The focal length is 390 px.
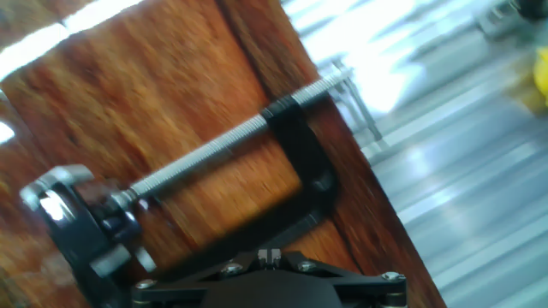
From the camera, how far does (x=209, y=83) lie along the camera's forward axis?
0.422 meters

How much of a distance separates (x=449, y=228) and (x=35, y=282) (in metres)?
0.460

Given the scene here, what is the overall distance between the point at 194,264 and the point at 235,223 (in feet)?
0.201

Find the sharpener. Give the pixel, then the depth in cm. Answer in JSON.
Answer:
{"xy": [63, 205], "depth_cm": 34.2}

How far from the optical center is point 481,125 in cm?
43.4

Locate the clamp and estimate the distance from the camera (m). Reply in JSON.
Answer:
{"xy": [294, 154], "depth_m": 0.419}

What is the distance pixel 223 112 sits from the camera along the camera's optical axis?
1.389 ft

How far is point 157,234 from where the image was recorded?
42.3cm

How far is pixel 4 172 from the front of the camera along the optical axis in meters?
0.417

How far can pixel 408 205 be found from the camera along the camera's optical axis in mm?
435

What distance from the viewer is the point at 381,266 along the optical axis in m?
0.431

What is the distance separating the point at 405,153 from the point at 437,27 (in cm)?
14.4

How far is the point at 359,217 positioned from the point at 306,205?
60 millimetres

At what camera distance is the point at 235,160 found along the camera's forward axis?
424 mm

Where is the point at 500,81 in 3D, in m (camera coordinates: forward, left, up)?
(0.434, -0.250, 0.077)

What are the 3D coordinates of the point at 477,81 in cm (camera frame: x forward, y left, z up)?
(43.3, -22.4, 7.7)
